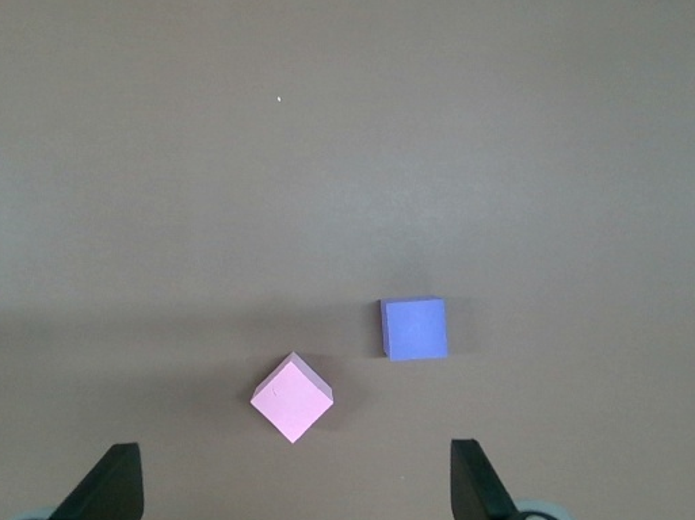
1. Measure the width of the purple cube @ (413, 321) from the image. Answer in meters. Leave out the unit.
0.062
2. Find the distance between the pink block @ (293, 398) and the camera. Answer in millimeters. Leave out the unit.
535
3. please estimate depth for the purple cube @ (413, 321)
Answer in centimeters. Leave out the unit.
53.3
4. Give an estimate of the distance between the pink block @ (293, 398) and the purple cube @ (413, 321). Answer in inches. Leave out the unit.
5.7
